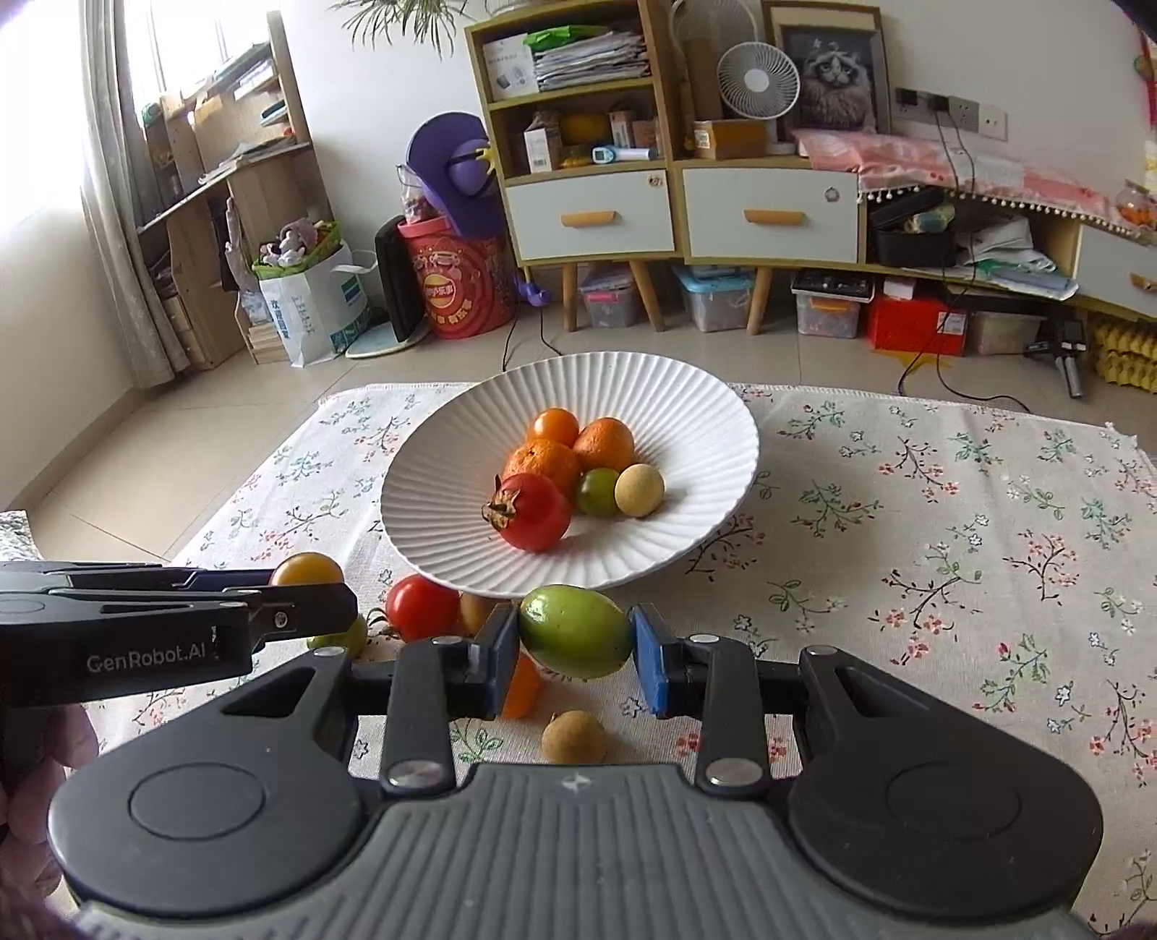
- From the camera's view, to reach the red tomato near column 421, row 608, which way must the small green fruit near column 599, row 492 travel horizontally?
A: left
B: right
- A: left
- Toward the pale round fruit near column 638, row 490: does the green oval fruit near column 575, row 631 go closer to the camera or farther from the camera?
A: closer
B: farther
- B: farther
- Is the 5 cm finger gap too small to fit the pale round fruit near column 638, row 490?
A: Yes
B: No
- B: No
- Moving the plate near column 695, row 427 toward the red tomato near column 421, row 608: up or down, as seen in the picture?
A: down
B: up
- A: down
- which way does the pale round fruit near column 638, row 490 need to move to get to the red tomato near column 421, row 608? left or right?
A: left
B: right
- A: left
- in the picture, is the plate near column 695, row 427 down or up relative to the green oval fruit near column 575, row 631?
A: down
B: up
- B: up
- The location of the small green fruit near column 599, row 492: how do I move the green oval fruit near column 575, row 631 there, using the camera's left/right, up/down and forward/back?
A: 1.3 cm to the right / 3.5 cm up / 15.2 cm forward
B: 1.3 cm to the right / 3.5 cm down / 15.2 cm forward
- A: 1.3 cm to the right / 3.5 cm up / 15.2 cm forward
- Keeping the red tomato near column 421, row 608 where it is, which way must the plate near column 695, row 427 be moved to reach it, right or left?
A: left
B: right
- A: left
